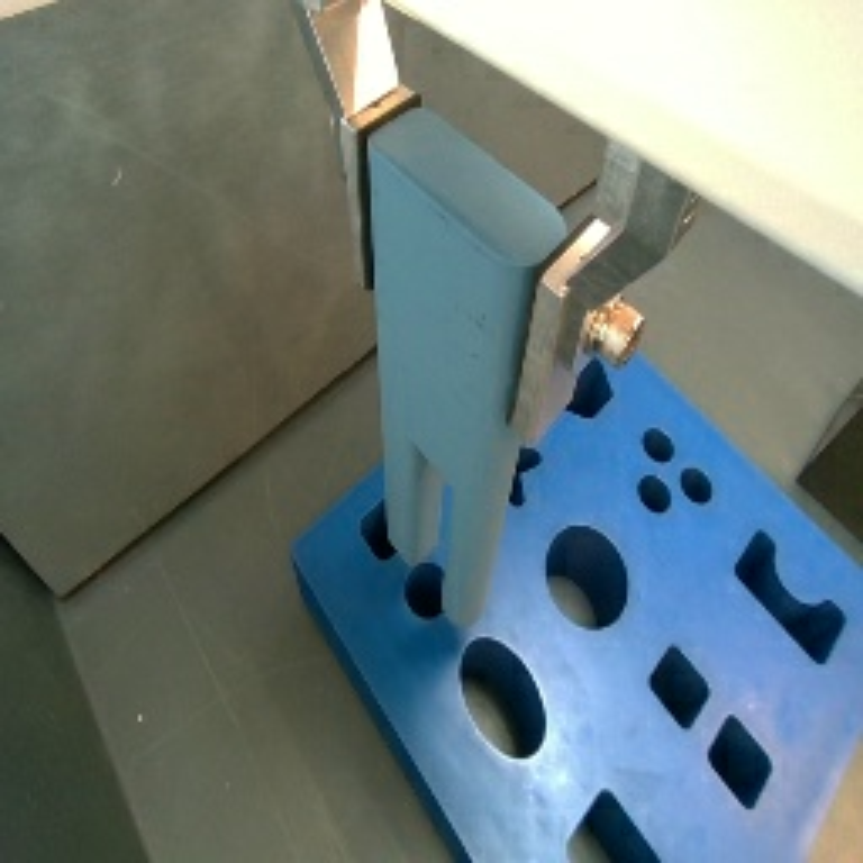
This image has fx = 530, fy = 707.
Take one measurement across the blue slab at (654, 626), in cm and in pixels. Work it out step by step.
True size ≈ 24.7 cm
Edge pixels: (410, 770), (817, 532)
Apparent size = √((817 − 410)² + (770 − 532)²) = 471 px
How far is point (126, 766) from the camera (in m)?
0.270
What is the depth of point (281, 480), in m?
0.350
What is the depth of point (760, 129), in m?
0.066
